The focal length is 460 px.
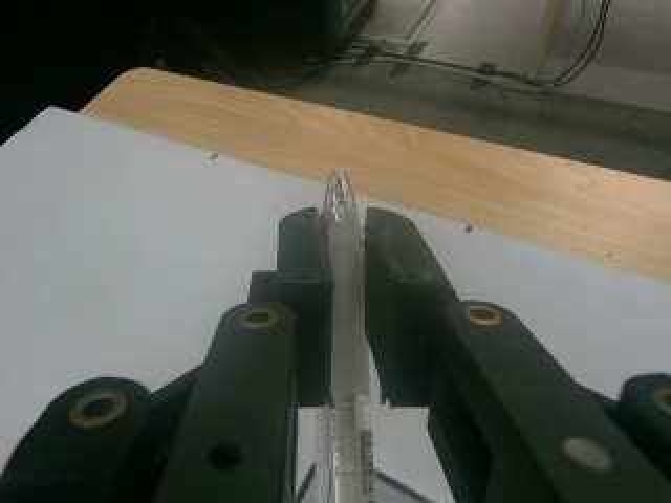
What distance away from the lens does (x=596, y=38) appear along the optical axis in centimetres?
149.5

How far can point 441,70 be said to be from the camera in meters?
1.50

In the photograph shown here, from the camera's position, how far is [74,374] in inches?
10.23

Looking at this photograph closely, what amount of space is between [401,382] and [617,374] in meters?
0.20

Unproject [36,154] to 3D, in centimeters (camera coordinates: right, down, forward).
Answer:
(-26.2, -8.5, 38.2)

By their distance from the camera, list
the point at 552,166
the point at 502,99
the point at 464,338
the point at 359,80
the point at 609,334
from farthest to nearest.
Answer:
the point at 359,80, the point at 502,99, the point at 552,166, the point at 609,334, the point at 464,338

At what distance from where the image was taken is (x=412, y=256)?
3.42 inches

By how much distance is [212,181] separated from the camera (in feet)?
1.12

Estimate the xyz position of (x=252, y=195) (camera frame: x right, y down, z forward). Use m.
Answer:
(-0.061, -0.040, 0.330)

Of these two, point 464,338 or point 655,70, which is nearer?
point 464,338

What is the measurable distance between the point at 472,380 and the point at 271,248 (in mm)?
246

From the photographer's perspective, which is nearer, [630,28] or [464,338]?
[464,338]

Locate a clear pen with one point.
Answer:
(344, 304)

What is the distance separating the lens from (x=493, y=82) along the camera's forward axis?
1.44 metres

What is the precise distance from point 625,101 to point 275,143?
1328 millimetres

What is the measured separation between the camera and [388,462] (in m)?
0.22

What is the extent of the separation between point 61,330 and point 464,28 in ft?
5.58

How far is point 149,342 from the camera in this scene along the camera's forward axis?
26.8 cm
